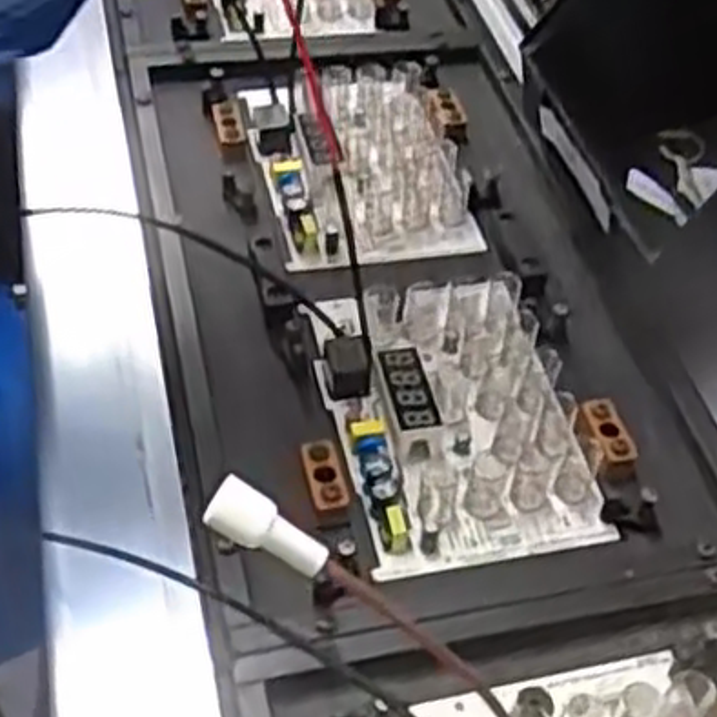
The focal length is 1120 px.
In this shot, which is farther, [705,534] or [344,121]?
[344,121]

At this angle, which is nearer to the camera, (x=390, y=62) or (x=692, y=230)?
(x=692, y=230)

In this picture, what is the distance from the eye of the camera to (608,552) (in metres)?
0.40

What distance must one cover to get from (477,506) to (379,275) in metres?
0.13

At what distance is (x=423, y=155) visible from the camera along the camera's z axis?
0.54m

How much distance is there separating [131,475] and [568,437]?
19.9 cm

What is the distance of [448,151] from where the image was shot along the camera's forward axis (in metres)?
0.53

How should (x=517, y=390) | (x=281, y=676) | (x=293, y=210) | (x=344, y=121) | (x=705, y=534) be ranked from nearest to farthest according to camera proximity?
(x=281, y=676)
(x=705, y=534)
(x=517, y=390)
(x=293, y=210)
(x=344, y=121)

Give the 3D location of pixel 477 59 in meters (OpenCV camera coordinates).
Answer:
(0.065, -0.164, 0.611)

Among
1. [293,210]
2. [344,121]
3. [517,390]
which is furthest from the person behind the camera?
[344,121]

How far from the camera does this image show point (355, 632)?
1.174 ft

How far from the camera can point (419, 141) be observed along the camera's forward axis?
0.55 meters

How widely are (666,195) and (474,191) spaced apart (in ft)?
0.30

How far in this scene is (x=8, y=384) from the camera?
613 millimetres

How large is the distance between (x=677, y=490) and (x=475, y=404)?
3.34 inches

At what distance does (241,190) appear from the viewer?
50.9cm

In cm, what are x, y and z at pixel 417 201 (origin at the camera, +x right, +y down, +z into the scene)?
(2.8, -7.4, 52.5)

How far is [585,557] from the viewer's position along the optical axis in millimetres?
395

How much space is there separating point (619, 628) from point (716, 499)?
0.220 feet

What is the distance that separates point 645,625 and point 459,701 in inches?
2.74

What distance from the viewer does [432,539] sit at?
39.1cm

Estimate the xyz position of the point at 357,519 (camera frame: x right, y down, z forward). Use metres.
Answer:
(0.000, 0.056, 0.390)

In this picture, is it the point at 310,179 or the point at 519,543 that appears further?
the point at 310,179
